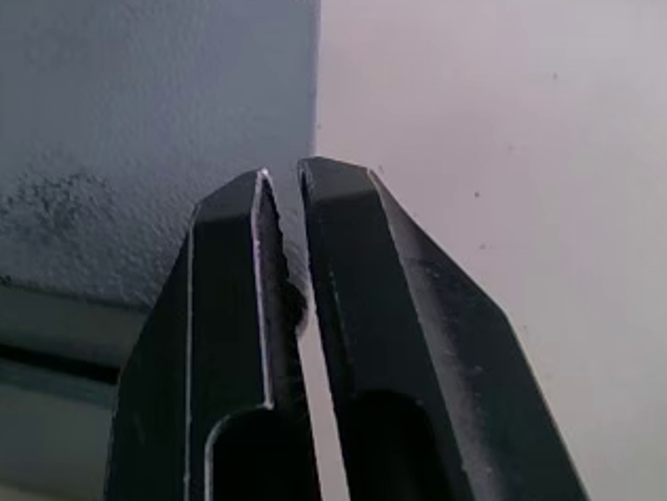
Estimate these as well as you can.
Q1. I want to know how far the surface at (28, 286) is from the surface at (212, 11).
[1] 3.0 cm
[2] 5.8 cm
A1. 2

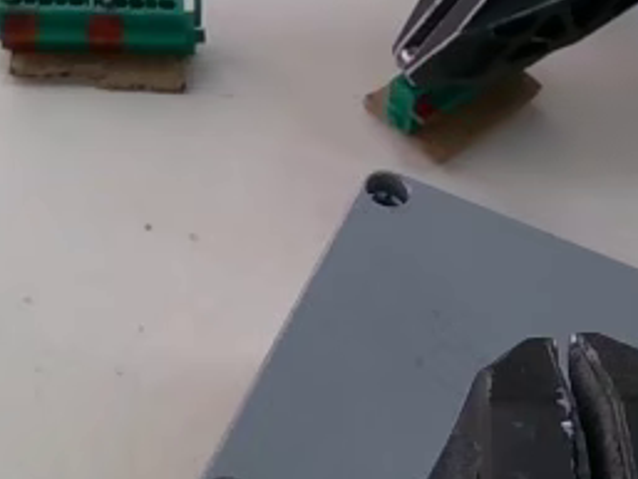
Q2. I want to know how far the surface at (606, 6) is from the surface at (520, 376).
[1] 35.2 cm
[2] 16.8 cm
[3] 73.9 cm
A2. 2

